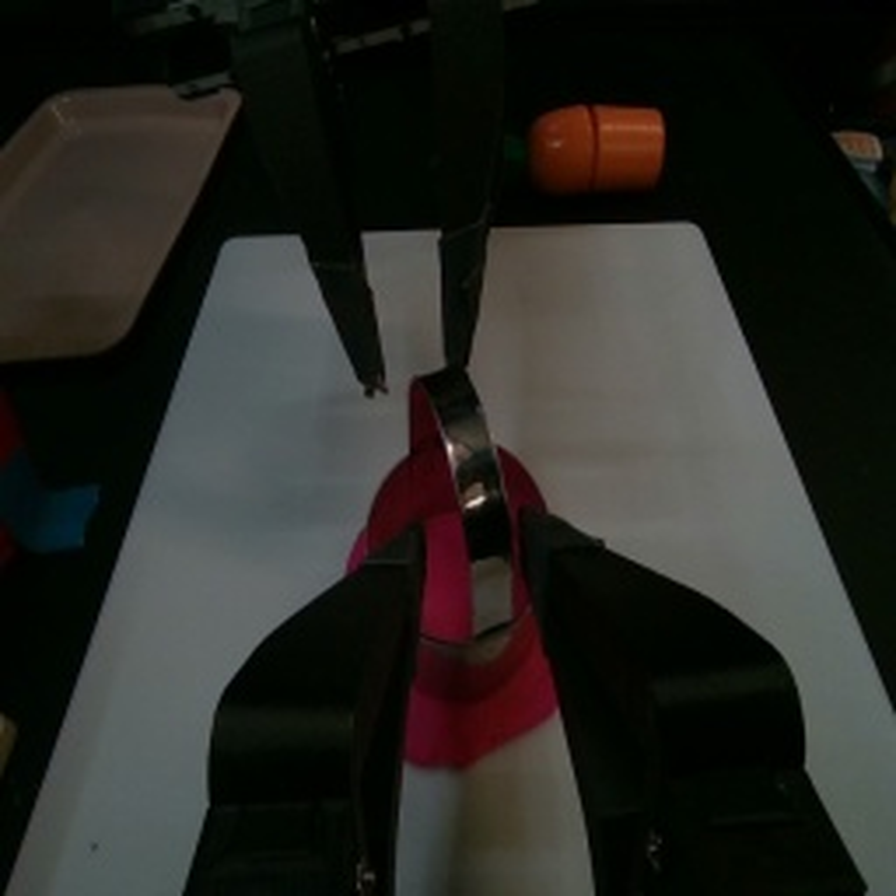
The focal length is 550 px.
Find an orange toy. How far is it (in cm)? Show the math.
Pixel: (603, 141)
Edge pixels: (530, 150), (663, 150)
Size in the image = 663 − 530 = 133 px
Actual size ≈ 7.2 cm
Depth = focal length × actual size ÷ size in the image = 550 × 7.2 ÷ 133 = 29.8 cm
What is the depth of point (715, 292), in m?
0.28
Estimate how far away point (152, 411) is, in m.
0.25
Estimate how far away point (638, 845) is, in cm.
8.1
